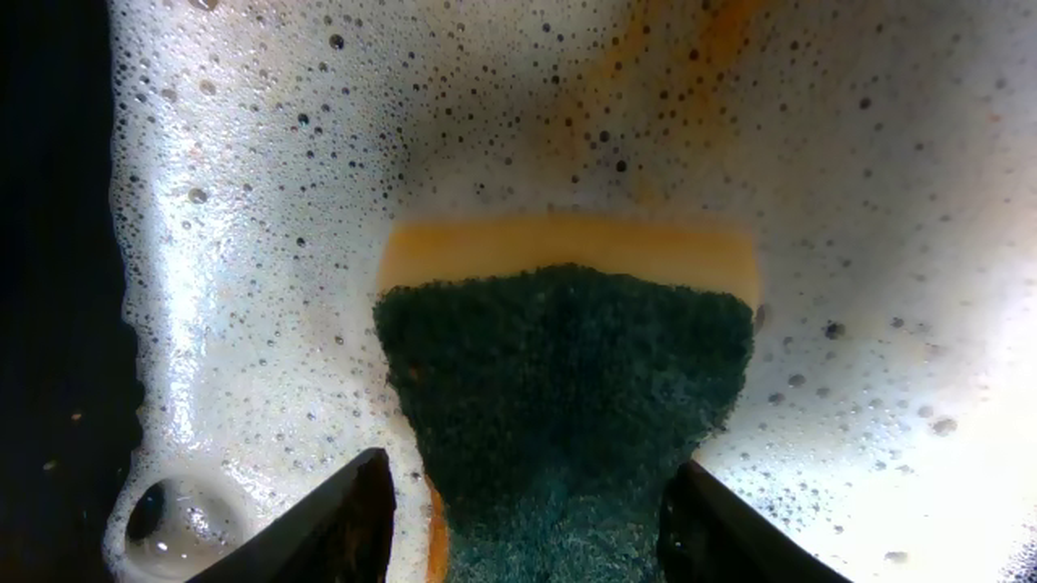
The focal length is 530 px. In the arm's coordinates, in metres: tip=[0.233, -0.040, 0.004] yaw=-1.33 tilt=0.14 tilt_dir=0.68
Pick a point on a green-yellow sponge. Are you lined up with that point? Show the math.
Green-yellow sponge: at (566, 373)
Going straight down, the gripper lands at: (517, 478)
Gap right in the picture ~ 0.007 m
Gap up in the picture ~ 0.026 m
Picture right, in the arm's axes = (cos(yaw), sin(yaw)) = (cos(-1.33), sin(-1.33)) = (0.238, -0.971)
Picture up, in the arm's axes = (-sin(yaw), cos(yaw)) = (0.971, 0.238)
Move = gap right * picture right + gap up * picture up = 0.007 * (0.238, -0.971) + 0.026 * (0.971, 0.238) = (0.027, -0.001) m
New position = tip + move = (0.233, -0.040) + (0.027, -0.001) = (0.260, -0.041) m
Distance to move = sqrt(0.027**2 + (-0.001)**2) = 0.027 m
Lined up (within 0.02 m)? 0.027 >= 0.02, so no
